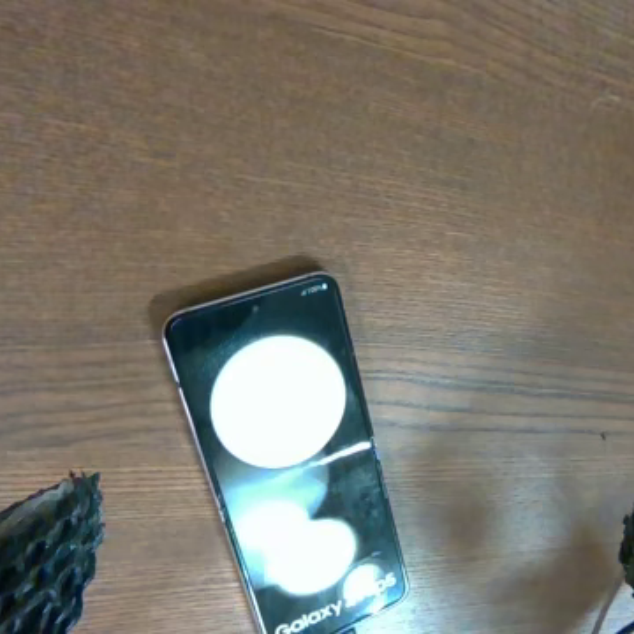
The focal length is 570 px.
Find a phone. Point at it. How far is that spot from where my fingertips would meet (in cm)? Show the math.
Where the fingertips would meet: pixel (368, 520), depth ≈ 9.5 cm
Phone: pixel (258, 344), depth ≈ 23.0 cm
Forward = object depth − fingertip depth = 23.0 − 9.5 = 13.5 cm
Right of the fingertips ≈ -4.6 cm
Down from the fingertips ≈ -2.3 cm
Straight-line distance = √(forward² + right² + down²) = √(13.5² + (-4.6)² + (-2.3)²) = 14.4 cm
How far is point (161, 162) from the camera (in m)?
0.213
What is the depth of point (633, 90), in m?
0.290
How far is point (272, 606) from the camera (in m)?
0.250
